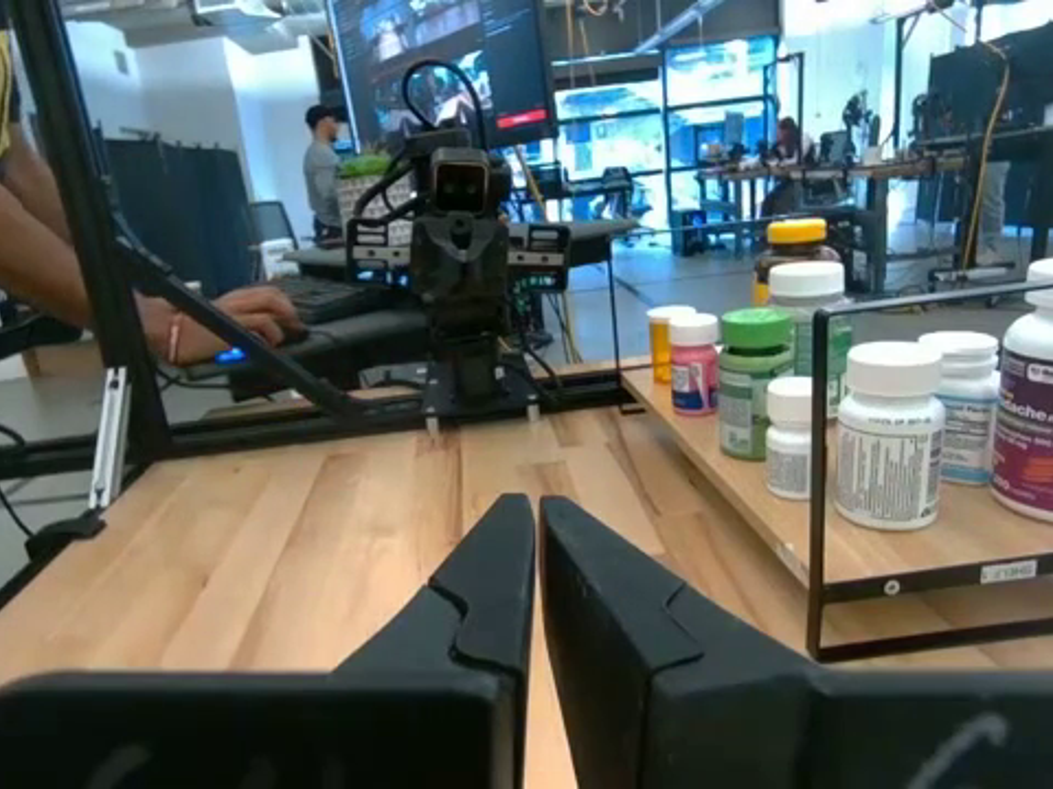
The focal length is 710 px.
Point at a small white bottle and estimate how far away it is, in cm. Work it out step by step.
Position in the image: (788, 391)
Opposite edges: (788, 378), (788, 498)
Size in the image = 498 - 378 = 120 px
True size: about 7.3 cm
Depth = focal length * true size / size in the image = 710 * 7.3 / 120 = 43.2 cm
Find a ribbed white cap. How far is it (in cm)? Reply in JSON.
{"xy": [896, 369], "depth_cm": 35.8}
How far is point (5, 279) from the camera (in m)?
0.719
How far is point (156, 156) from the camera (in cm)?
451.9
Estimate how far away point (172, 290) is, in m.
0.727
